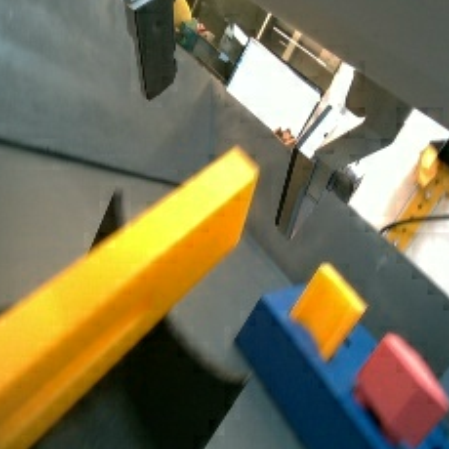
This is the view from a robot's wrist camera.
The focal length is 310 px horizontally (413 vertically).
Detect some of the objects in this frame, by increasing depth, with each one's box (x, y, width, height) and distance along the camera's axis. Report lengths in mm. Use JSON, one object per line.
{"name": "small yellow block", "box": [291, 264, 76, 97], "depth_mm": 302}
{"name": "small yellow block", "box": [418, 144, 21, 43], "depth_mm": 518}
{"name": "white board", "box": [228, 39, 92, 98], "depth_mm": 2230}

